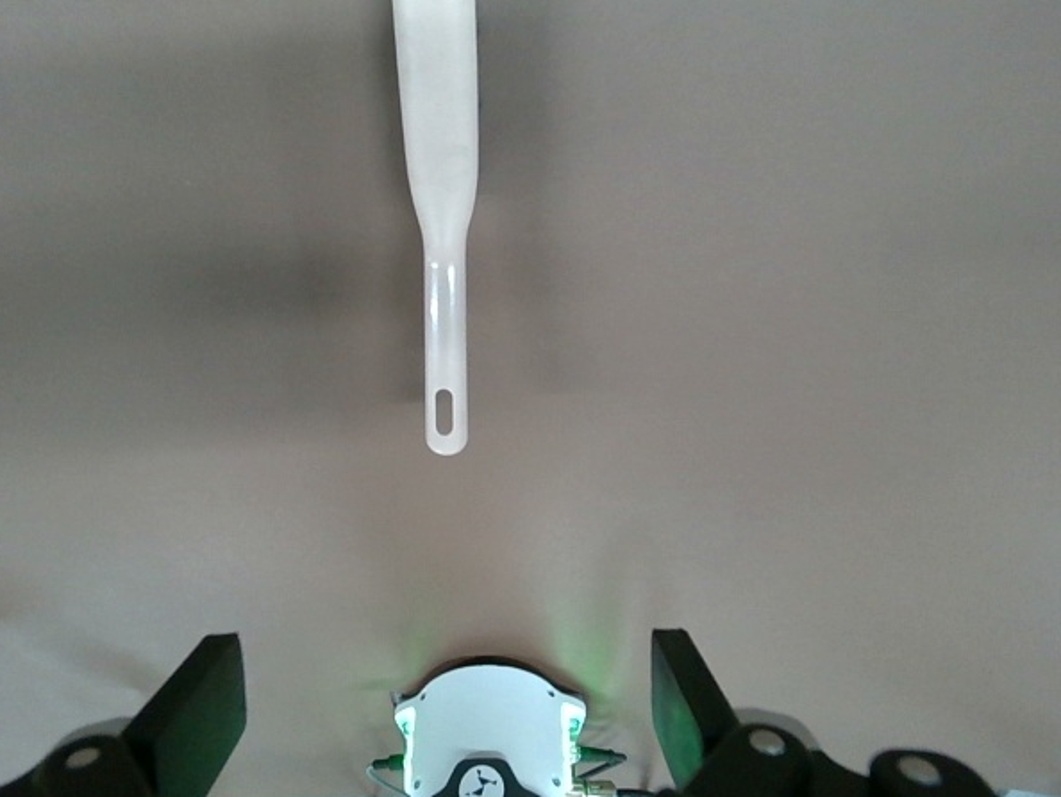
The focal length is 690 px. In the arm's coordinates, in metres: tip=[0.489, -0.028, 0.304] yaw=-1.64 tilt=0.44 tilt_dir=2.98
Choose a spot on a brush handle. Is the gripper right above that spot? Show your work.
Brush handle: pixel (436, 20)
Where the gripper would land: (490, 226)
Offset right in the image ~ -0.022 m
Offset up in the image ~ 0.115 m
Image right, in the arm's axes = (cos(yaw), sin(yaw)) = (cos(-1.64), sin(-1.64)) = (-0.069, -0.998)
Image up, in the arm's axes = (-sin(yaw), cos(yaw)) = (0.998, -0.069)
Move = offset right * image right + offset up * image up = -0.022 * (-0.069, -0.998) + 0.115 * (0.998, -0.069) = (0.116, 0.014) m
Goal = tip + move = (0.489, -0.028) + (0.116, 0.014) = (0.605, -0.014) m
Length of the move = sqrt(0.116**2 + 0.014**2) = 0.117 m
Lined up (within 0.02 m)? 0.117 >= 0.02, so no
